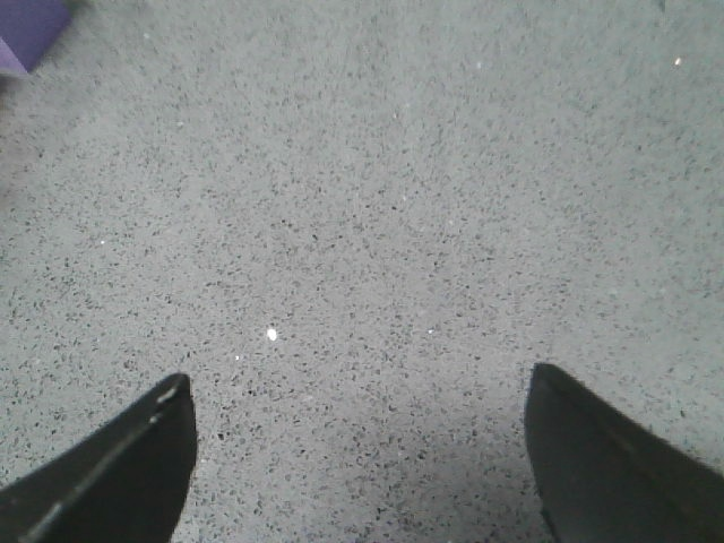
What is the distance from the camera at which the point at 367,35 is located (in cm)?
40.2

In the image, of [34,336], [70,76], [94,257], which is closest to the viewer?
[34,336]

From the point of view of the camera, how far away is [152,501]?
93mm

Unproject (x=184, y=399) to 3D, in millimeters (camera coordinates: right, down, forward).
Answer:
(-33, 27, 107)

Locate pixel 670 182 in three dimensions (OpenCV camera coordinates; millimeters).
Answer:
(180, -44, 325)

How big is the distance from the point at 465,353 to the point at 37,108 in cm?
33.3

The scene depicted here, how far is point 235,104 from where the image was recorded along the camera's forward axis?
37.9 centimetres

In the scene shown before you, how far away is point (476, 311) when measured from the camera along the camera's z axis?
0.964 feet

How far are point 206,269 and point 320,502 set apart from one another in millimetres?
141

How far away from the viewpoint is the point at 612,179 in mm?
328

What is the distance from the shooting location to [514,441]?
0.262 metres

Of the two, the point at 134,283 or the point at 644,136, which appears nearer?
the point at 134,283

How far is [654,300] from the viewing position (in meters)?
0.290

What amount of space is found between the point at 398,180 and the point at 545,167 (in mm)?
88

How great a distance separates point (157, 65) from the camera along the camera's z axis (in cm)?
40.3

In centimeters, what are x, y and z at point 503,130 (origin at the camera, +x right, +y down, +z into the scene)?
(9.1, -8.0, 35.2)

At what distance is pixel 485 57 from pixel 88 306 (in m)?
0.297

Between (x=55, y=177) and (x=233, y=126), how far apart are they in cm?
11.7

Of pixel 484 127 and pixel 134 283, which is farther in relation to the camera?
pixel 484 127

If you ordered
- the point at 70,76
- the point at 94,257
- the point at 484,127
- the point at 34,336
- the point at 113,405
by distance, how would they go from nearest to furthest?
1. the point at 113,405
2. the point at 34,336
3. the point at 94,257
4. the point at 484,127
5. the point at 70,76

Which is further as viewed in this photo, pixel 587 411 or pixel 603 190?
pixel 603 190

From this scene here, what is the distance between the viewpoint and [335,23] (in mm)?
411

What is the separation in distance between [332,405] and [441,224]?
120mm
